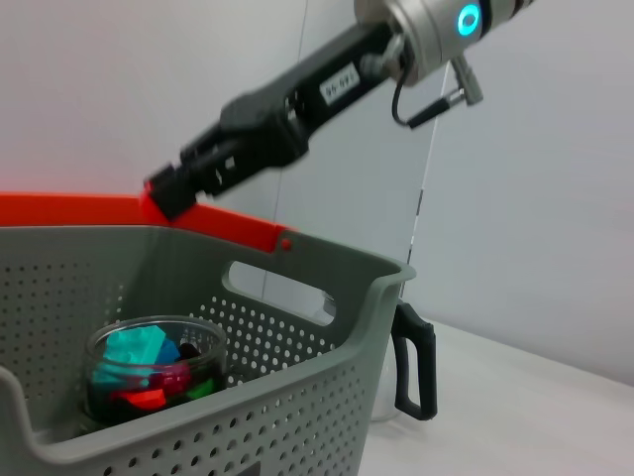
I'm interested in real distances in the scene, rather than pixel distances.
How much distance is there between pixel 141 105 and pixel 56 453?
1.199 feet

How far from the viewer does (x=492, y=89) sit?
2.967 feet

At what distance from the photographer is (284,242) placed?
471mm

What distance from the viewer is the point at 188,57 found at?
20.87 inches

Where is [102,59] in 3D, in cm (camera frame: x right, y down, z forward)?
(-15.9, -14.0, 46.5)

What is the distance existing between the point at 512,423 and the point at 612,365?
0.306 m

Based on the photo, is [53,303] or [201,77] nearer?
[53,303]

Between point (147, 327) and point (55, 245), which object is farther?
point (55, 245)

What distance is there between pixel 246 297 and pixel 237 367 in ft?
0.190

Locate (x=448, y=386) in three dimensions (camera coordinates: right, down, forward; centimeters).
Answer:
(16.2, 17.0, 71.6)

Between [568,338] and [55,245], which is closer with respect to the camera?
[55,245]

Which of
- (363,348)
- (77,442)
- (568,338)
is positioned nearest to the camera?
(77,442)

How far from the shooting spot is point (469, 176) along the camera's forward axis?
3.072 ft

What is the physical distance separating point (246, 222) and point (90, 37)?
18.0cm

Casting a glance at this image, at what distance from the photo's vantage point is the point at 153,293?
51.7 cm

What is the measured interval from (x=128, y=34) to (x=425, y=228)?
618 mm

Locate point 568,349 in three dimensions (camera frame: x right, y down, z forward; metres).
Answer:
(0.376, 0.157, 0.891)

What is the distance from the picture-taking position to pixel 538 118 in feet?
2.877

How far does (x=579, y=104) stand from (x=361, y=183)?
327 millimetres

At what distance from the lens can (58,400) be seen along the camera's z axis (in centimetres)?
48.1

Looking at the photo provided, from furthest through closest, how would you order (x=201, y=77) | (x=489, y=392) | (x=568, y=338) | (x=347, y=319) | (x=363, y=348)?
(x=568, y=338), (x=489, y=392), (x=201, y=77), (x=347, y=319), (x=363, y=348)

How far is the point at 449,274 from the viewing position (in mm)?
970

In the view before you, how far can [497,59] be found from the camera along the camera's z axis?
896 mm
